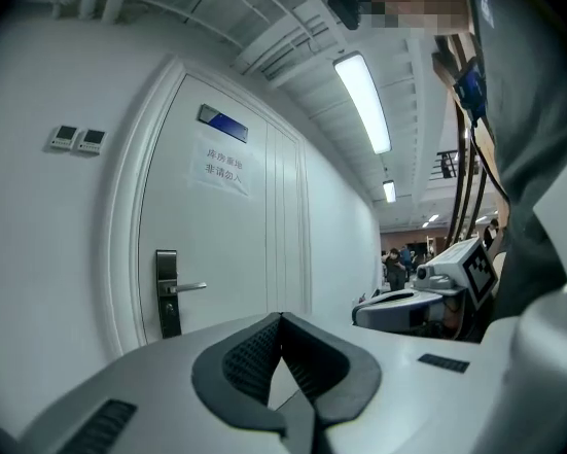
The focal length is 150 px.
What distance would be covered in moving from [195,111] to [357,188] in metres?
2.876

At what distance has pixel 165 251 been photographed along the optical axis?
0.454 metres

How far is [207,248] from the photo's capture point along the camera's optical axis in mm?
584

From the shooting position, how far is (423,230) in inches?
174.63

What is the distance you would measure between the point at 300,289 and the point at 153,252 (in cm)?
89.5

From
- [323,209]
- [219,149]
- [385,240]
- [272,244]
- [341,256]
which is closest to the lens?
[219,149]

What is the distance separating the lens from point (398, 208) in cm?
394.0

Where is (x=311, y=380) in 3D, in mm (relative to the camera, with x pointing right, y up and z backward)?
(16, -82, -61)

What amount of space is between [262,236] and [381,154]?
7.906 feet

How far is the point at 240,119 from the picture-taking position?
0.792m

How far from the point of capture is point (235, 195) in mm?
720

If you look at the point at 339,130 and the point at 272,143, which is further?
the point at 339,130

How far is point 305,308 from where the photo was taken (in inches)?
40.55

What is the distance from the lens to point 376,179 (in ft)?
9.617

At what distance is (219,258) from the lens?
0.619m

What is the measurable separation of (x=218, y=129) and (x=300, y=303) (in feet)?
3.811

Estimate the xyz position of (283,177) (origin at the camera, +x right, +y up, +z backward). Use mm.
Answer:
(1, 335, -1030)

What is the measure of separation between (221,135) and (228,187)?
0.281 metres

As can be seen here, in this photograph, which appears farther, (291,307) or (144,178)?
(291,307)

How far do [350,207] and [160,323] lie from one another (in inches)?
94.22

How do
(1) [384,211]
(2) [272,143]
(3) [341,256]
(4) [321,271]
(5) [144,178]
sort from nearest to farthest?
(5) [144,178]
(2) [272,143]
(4) [321,271]
(3) [341,256]
(1) [384,211]

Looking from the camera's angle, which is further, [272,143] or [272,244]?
[272,143]

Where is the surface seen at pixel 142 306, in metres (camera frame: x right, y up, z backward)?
(-0.463, -0.253, -0.361)
